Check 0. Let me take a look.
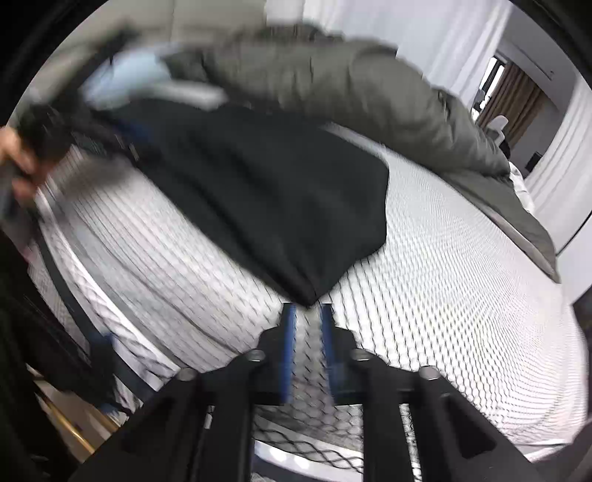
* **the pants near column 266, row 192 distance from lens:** 195 millimeters
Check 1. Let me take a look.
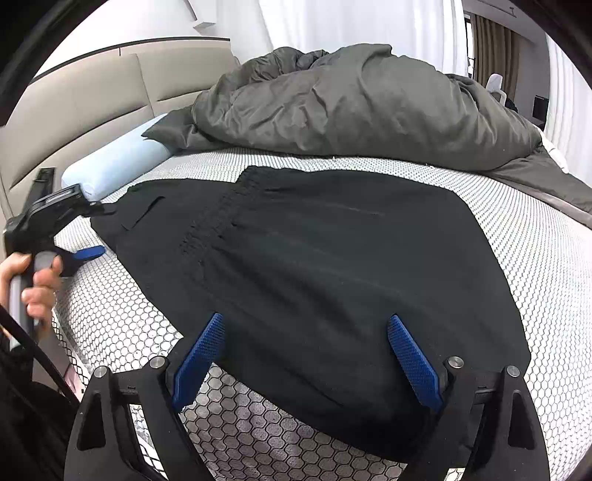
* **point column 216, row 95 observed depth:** 542 millimeters
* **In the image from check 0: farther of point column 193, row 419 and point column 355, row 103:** Point column 355, row 103
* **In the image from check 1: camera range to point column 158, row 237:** 275 millimeters
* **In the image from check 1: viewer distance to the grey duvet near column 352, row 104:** 398 millimeters
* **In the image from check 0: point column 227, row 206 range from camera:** 180 millimeters
